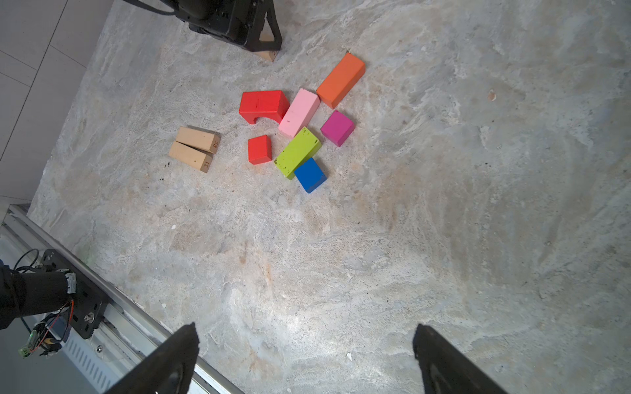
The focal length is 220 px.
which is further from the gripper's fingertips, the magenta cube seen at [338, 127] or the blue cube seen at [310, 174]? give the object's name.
magenta cube
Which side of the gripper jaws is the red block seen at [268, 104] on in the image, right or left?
left
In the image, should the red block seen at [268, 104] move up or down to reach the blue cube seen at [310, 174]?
down
